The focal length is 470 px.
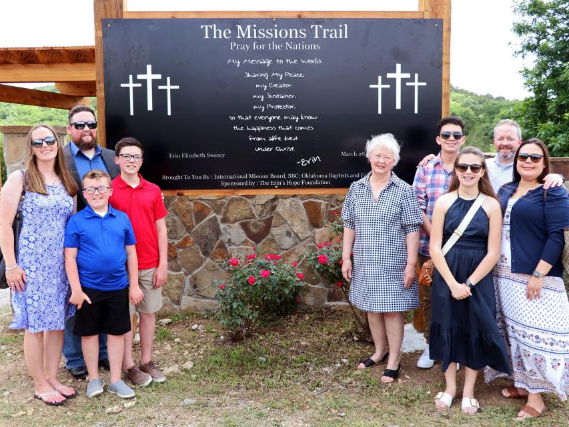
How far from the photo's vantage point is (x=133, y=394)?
2.80 metres

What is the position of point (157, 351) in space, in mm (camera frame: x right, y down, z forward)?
(-957, 1041, 3586)

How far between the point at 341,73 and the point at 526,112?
1211cm

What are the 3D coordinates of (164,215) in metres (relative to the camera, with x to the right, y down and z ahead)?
(-0.74, 0.01, 2.96)

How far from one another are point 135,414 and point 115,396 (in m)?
0.23

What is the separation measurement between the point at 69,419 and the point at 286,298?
1908 millimetres

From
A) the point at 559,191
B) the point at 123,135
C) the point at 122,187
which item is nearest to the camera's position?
the point at 559,191

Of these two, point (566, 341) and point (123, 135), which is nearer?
point (566, 341)

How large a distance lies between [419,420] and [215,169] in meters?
2.47

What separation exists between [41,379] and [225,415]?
3.59ft

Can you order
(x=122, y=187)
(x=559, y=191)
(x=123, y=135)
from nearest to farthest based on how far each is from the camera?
(x=559, y=191) → (x=122, y=187) → (x=123, y=135)

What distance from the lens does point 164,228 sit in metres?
2.95

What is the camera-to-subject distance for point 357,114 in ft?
13.0

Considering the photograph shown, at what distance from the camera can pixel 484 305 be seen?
8.21ft

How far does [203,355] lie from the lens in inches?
138

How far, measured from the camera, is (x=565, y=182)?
3731 millimetres

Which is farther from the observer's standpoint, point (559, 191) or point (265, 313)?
point (265, 313)

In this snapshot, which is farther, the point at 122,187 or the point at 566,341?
the point at 122,187

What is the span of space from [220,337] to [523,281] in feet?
7.52

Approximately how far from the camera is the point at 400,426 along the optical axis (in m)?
2.50

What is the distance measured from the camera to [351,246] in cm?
306

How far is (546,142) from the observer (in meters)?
13.1

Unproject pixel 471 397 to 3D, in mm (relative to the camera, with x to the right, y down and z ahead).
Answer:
(1037, 1024, 2609)
